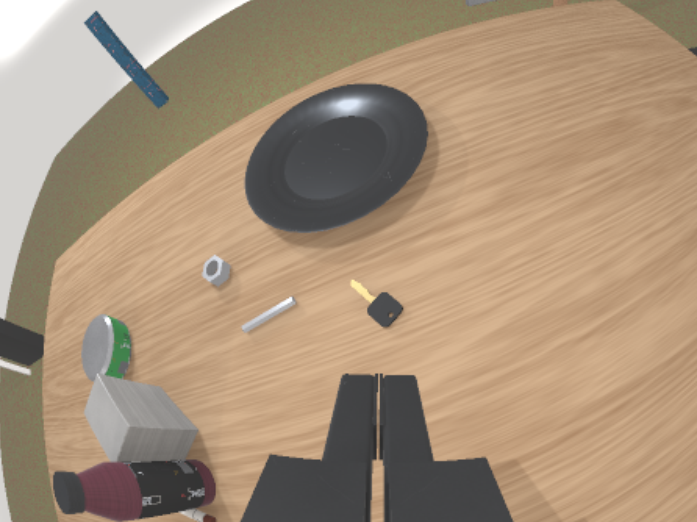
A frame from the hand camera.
To line the gripper up with the nut seen at (211, 269) in its own frame, it must move sixteen millimetres up.
To line the gripper up with the plate seen at (335, 157) in its own frame, it must move one hundred twenty-nine millimetres up.
To line the gripper up with the box seen at (138, 421) in its own frame, it must move eighty-six millimetres down.
